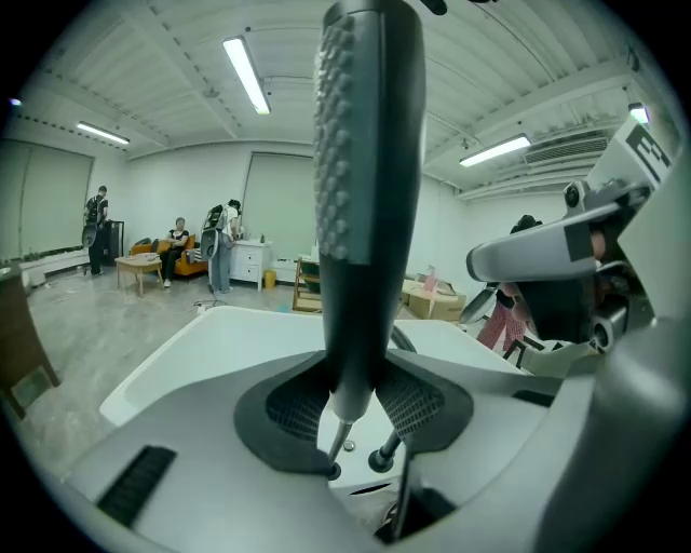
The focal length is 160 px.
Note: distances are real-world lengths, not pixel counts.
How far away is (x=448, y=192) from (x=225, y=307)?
4301mm

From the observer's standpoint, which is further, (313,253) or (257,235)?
(257,235)

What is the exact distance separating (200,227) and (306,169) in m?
2.349

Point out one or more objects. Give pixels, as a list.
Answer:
- dark grey shower head handle [367,162]

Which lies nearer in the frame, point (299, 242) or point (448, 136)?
point (448, 136)

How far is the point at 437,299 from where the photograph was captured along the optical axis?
40.07 inches

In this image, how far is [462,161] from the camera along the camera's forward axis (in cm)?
186.0

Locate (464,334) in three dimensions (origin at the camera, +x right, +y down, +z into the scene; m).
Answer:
(0.715, 0.367, 0.832)

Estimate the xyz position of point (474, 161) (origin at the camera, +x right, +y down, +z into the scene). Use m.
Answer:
(1.855, -1.640, 1.727)

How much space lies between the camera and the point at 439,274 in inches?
134.75

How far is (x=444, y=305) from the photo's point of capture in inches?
91.40

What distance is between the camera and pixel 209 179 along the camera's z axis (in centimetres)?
233.2

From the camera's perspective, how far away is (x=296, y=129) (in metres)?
2.169

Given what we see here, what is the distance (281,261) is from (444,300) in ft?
8.885

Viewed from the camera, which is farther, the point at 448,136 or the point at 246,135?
the point at 246,135

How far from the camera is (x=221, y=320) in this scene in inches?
27.93

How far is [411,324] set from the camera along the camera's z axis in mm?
950

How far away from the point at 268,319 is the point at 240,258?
6.627 feet
